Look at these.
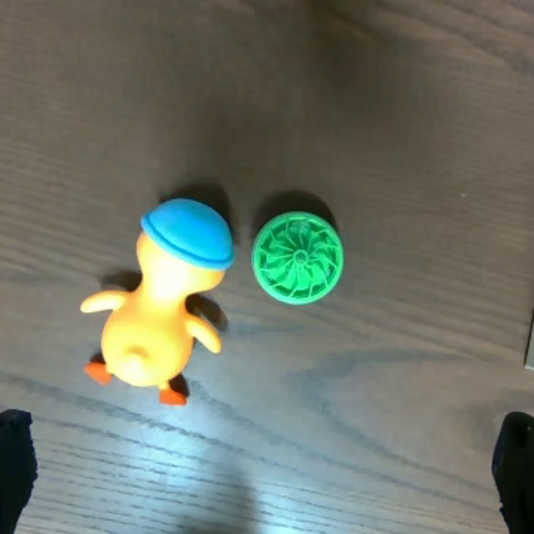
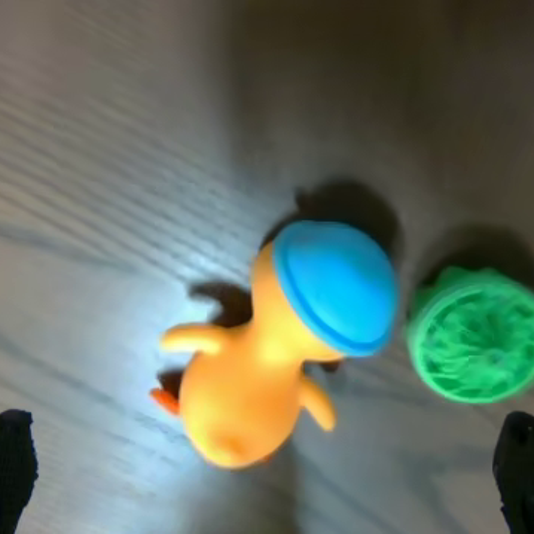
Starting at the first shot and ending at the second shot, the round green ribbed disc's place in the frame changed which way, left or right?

right

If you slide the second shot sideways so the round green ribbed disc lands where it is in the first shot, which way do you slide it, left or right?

left

